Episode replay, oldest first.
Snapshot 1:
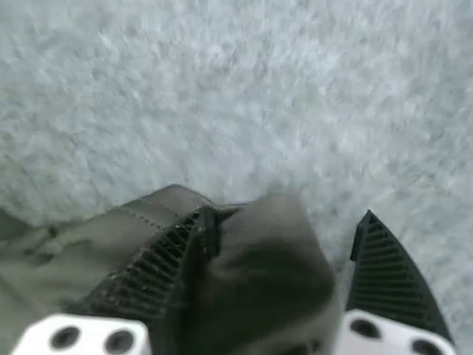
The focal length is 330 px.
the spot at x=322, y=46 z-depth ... 0.114m
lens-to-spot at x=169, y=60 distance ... 0.114m
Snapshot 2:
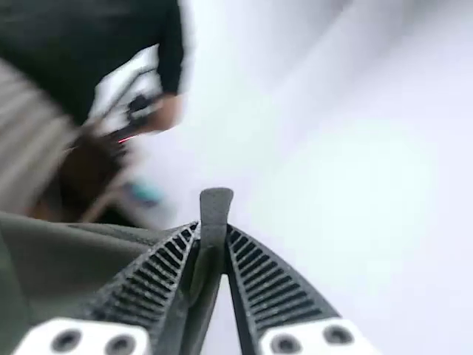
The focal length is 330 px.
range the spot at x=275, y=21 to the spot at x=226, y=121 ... 0.557m
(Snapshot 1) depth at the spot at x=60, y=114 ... 0.118m
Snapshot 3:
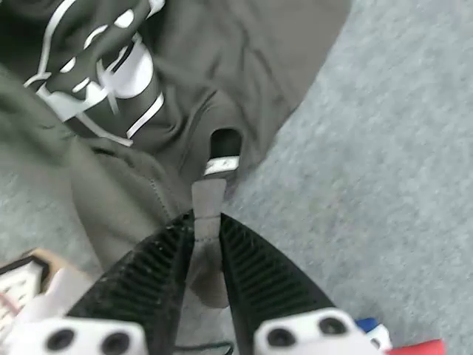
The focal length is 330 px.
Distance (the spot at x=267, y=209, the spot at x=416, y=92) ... 0.171m
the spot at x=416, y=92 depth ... 0.302m
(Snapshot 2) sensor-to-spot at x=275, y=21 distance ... 1.653m
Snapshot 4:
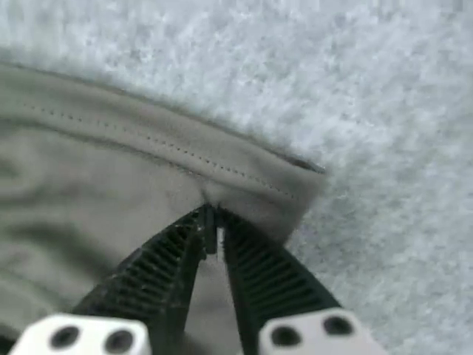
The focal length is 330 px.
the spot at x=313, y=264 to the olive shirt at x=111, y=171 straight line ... 0.082m
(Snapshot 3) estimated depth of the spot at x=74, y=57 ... 0.231m
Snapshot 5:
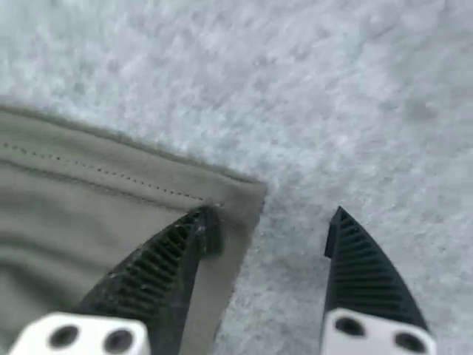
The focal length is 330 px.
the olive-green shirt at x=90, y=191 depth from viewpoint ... 0.119m
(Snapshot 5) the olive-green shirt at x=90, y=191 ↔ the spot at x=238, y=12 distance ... 0.079m
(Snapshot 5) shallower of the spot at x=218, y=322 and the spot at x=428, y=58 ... The spot at x=428, y=58
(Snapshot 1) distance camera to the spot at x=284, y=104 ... 0.119m
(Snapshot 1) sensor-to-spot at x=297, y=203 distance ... 0.128m
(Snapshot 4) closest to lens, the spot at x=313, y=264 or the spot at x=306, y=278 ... The spot at x=306, y=278
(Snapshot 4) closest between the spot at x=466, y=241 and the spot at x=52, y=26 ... The spot at x=52, y=26
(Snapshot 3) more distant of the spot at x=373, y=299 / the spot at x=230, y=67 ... The spot at x=373, y=299
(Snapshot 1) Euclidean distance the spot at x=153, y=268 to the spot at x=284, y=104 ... 0.070m
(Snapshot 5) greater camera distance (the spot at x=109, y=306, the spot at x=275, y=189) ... The spot at x=275, y=189
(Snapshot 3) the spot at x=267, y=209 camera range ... 0.281m
